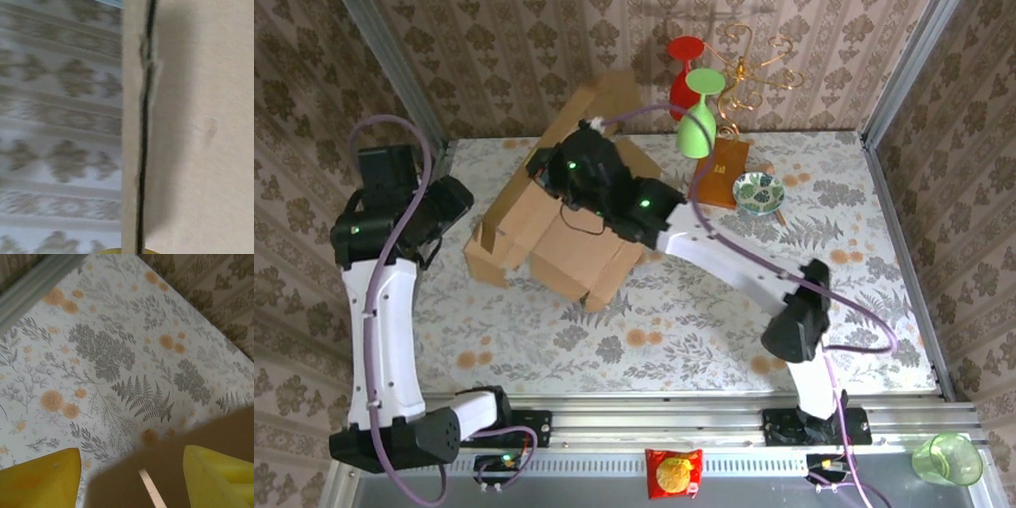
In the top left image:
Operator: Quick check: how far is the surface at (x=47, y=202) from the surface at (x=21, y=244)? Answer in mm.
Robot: 68 mm.
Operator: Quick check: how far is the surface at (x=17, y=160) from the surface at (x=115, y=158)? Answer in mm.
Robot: 158 mm.
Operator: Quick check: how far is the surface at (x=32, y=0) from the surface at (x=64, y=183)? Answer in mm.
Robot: 309 mm.
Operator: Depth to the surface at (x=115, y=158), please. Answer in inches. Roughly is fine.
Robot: 22 in.
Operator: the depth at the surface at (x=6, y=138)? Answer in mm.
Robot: 492 mm.
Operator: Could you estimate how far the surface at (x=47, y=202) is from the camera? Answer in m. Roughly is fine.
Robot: 0.49 m.
